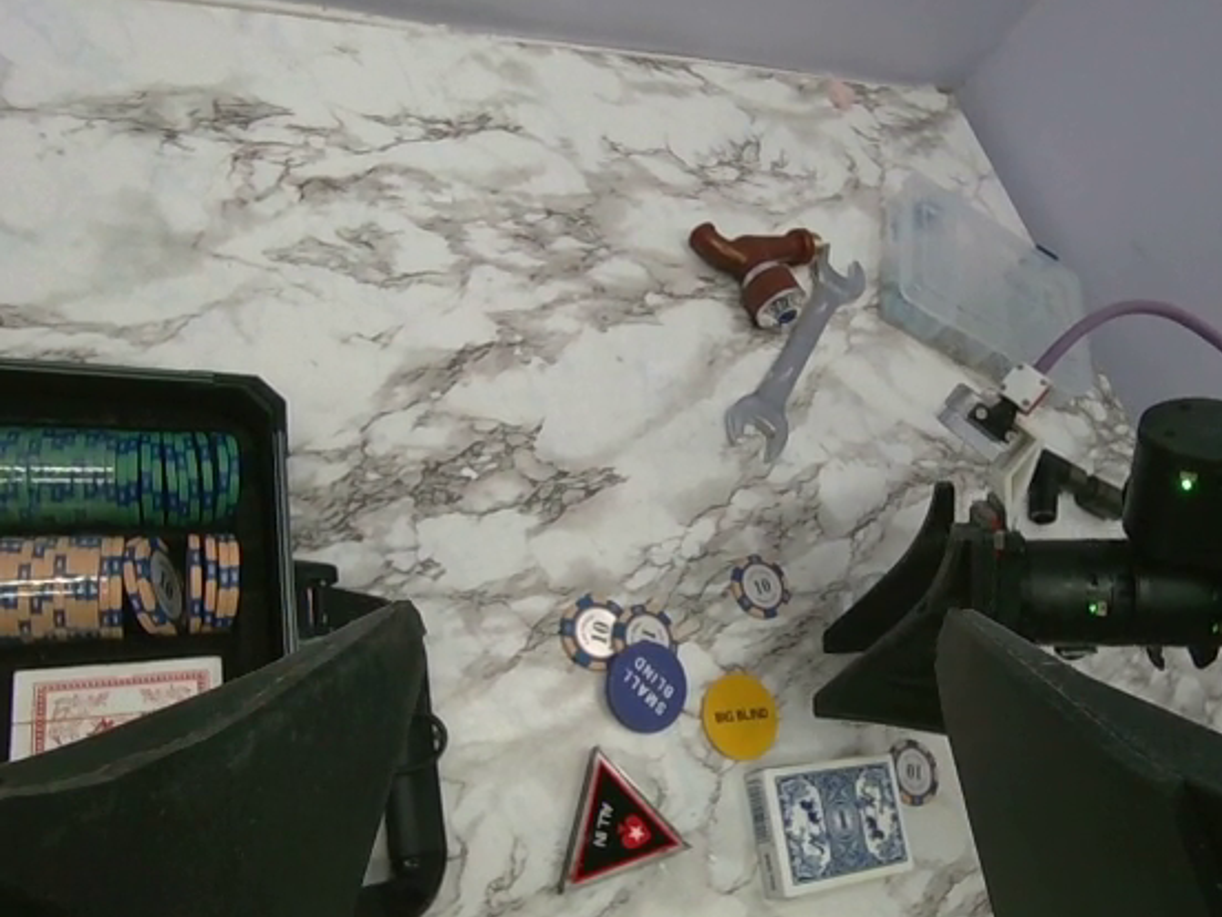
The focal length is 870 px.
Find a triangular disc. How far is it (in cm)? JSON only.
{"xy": [623, 833], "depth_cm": 41.8}
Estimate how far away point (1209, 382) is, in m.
0.780
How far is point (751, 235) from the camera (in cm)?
64.6
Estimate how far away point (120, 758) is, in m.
0.083
